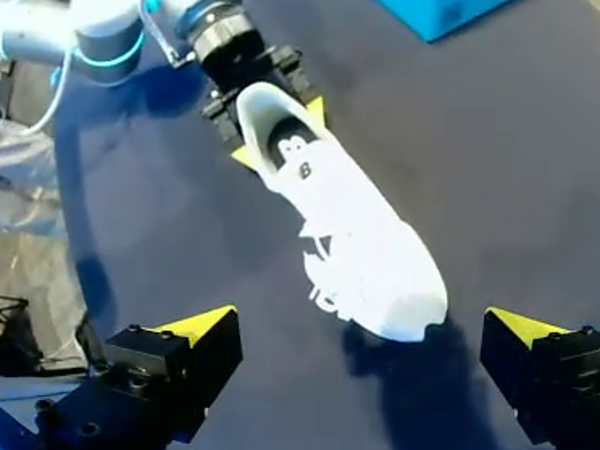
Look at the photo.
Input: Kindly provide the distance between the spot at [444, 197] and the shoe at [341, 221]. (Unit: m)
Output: 0.135 metres
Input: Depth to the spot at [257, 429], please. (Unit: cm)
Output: 35.3 centimetres
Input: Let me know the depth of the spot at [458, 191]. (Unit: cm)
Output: 34.3 centimetres
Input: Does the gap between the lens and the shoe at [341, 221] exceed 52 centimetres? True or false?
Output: False
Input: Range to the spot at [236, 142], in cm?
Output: 36.1 centimetres
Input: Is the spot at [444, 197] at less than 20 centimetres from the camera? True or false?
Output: False
